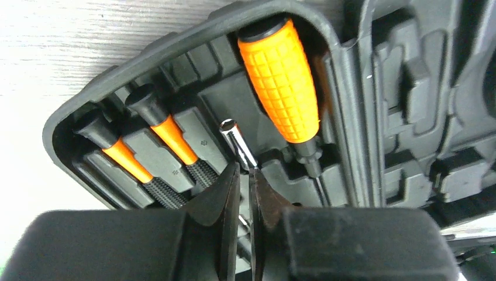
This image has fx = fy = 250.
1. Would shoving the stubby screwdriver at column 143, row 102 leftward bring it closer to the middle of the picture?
no
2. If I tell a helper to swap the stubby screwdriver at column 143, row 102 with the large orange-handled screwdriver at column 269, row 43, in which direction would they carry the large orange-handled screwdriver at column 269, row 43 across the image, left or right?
left
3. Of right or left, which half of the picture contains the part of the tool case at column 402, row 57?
right
